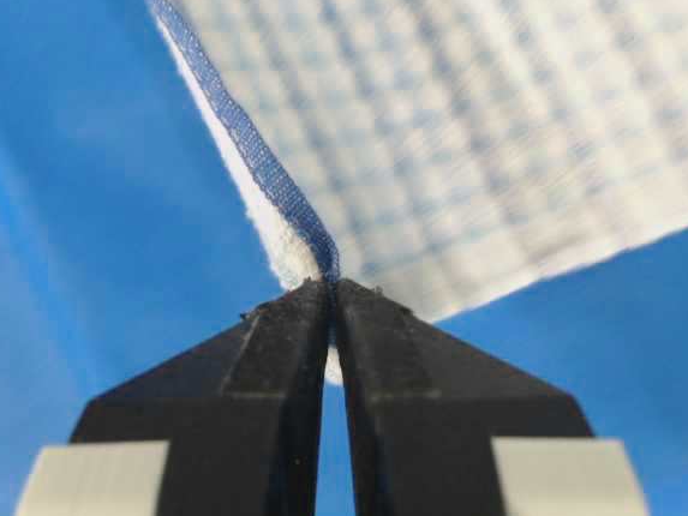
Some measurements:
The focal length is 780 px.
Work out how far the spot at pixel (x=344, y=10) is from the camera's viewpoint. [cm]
around 25.9 cm
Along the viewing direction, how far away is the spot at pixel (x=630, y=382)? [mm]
around 232 mm
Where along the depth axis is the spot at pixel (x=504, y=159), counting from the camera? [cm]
around 24.5 cm
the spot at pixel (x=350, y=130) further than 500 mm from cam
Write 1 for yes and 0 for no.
0
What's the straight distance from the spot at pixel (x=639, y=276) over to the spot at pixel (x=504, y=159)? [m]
around 0.054 m
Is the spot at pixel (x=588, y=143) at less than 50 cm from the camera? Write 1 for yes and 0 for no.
1
